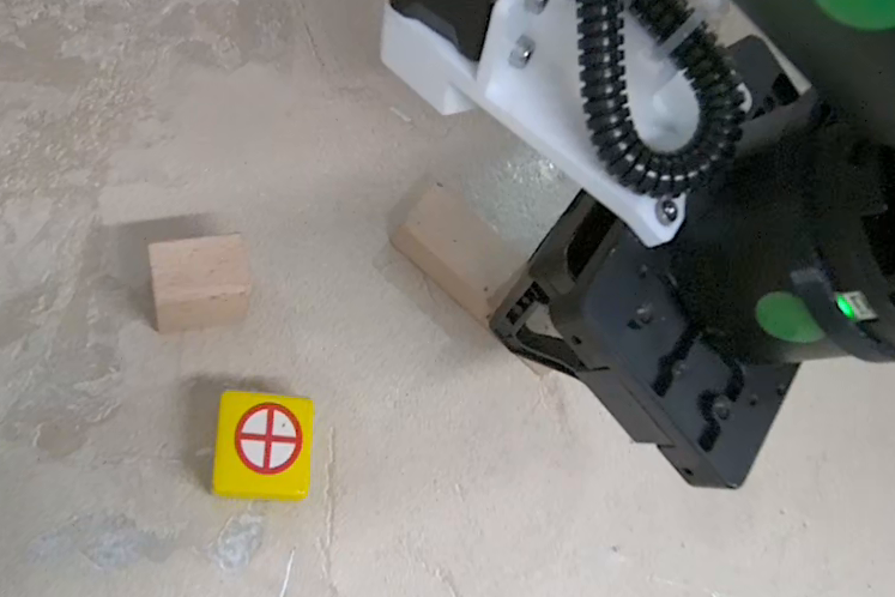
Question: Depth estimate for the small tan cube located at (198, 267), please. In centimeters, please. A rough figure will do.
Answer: about 25 cm

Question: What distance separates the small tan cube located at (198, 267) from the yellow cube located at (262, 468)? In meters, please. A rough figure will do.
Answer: about 0.06 m

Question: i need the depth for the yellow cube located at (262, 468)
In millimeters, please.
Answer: about 248 mm

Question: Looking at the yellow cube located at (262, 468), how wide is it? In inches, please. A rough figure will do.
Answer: about 1 in

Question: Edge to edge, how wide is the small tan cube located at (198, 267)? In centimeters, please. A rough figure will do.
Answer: about 3 cm

